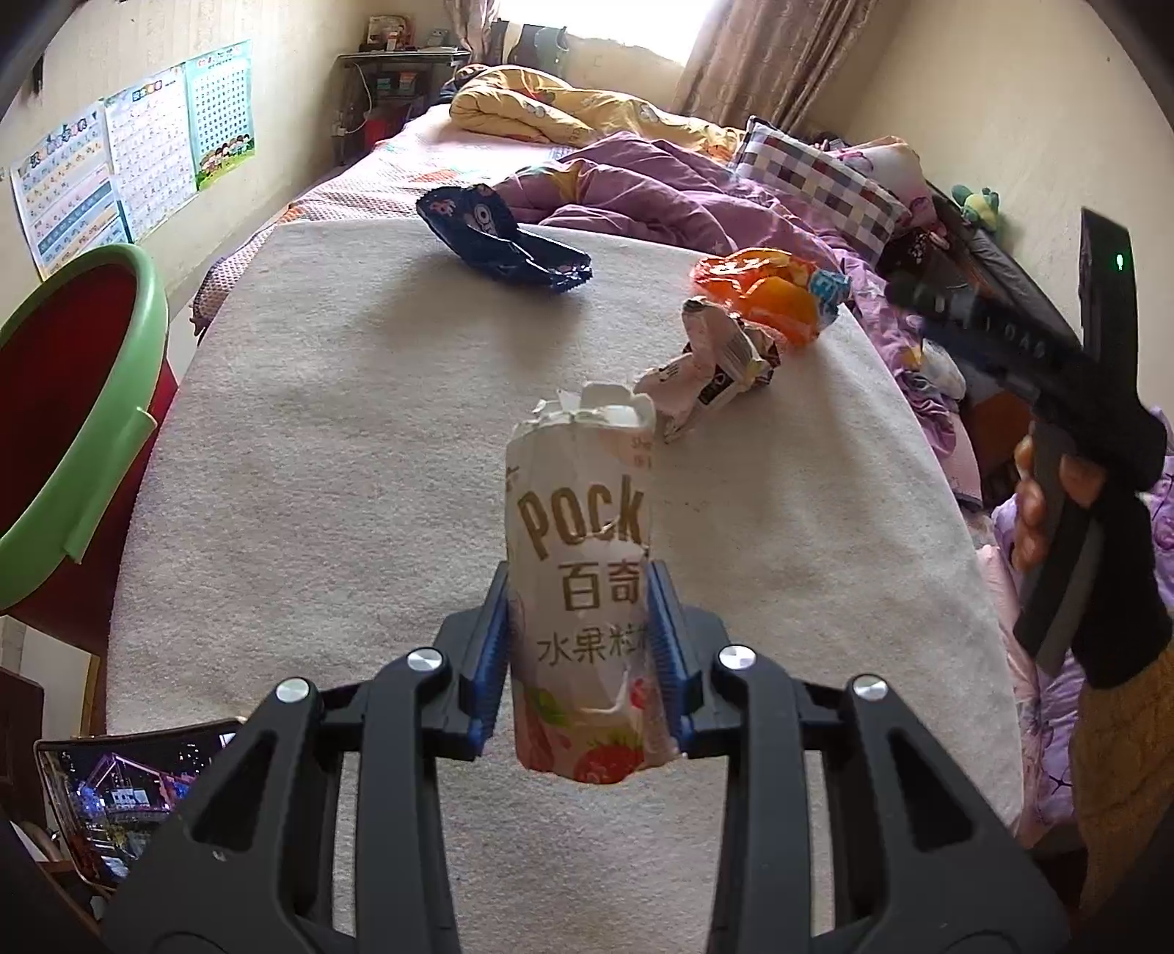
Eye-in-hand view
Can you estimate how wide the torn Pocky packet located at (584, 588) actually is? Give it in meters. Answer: 0.032
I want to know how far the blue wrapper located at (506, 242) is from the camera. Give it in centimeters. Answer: 25.4
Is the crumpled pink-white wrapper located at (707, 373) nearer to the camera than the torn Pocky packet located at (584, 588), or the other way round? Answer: torn Pocky packet
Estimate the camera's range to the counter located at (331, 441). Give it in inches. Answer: 7.1
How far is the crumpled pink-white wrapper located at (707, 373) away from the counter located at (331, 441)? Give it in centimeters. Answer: 17.8
